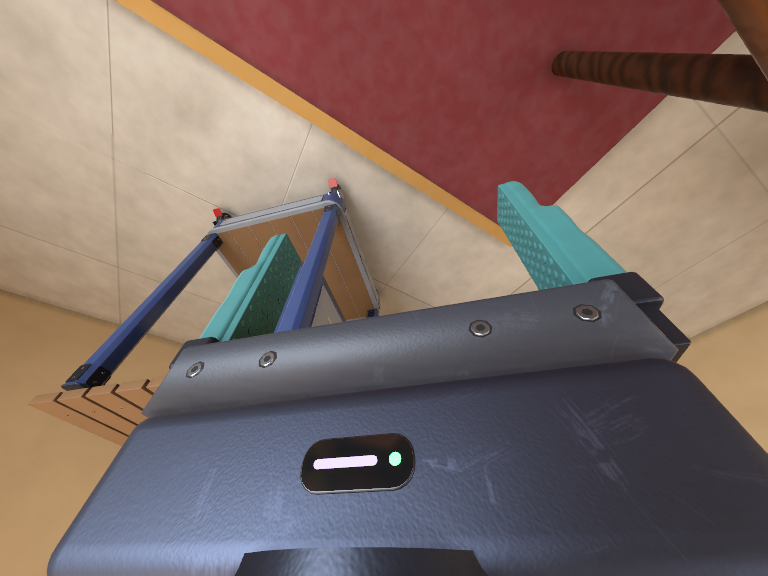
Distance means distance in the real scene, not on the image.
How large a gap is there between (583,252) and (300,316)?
21.75 inches

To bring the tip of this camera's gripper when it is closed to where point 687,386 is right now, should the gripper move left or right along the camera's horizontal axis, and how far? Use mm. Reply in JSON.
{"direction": "right", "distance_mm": 43}

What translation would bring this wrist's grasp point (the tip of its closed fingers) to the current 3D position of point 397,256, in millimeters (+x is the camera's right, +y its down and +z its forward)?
(61, -117, 1174)

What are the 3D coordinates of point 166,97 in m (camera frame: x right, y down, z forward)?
(-0.718, -0.629, 0.918)

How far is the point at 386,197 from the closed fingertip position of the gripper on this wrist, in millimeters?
1041

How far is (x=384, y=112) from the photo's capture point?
0.92 metres

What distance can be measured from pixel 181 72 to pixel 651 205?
5.878 ft

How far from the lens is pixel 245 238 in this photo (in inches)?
42.54

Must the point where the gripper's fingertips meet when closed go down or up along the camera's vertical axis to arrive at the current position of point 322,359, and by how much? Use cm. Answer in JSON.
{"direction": "down", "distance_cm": 4.9}

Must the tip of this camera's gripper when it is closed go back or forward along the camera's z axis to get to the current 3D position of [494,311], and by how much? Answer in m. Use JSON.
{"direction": "back", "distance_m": 0.088}

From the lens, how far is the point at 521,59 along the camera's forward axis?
2.729ft

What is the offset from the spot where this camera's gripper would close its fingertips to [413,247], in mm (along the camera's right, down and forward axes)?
(134, -155, 1140)

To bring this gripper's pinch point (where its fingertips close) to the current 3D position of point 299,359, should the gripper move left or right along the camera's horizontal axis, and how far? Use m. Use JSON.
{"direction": "left", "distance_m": 0.023}

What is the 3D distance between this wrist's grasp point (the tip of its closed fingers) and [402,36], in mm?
952

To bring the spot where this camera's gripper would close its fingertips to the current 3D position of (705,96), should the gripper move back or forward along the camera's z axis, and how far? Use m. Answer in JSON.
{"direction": "forward", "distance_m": 0.292}

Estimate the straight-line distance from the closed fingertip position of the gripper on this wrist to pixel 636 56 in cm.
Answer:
79.4

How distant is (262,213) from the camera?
3.454 feet

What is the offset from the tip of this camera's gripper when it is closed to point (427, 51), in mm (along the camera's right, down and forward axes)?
(126, -666, 673)

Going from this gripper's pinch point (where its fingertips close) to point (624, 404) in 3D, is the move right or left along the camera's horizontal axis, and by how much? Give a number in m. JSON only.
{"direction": "right", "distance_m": 0.033}

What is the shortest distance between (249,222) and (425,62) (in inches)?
31.06
